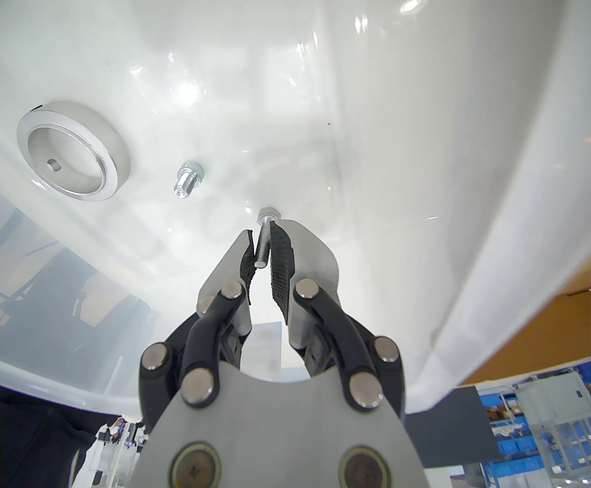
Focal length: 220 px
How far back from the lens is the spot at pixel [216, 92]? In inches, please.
3.7 inches
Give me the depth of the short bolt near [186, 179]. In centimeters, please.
12.0 centimeters
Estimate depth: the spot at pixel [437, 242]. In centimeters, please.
15.9 centimeters
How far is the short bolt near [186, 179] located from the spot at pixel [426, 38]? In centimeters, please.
12.5 centimeters
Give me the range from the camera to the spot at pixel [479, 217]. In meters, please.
0.138 meters
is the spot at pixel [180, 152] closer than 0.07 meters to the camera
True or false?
false
